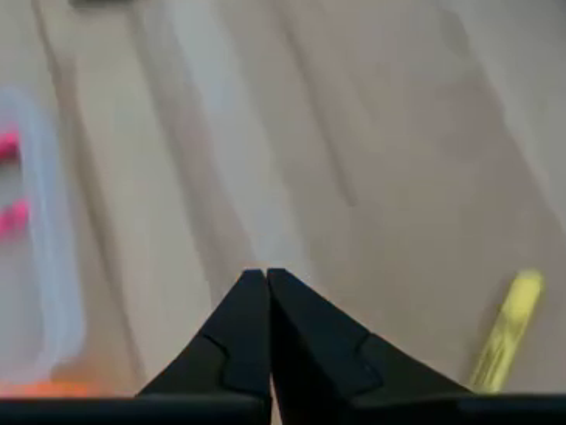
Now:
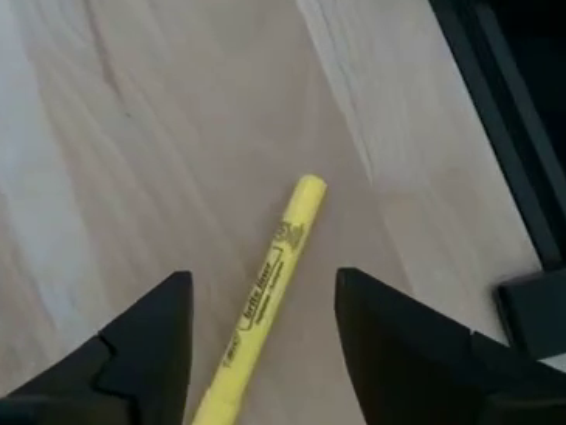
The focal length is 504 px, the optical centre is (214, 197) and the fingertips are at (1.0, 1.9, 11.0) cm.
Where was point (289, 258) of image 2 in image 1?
[510, 346]
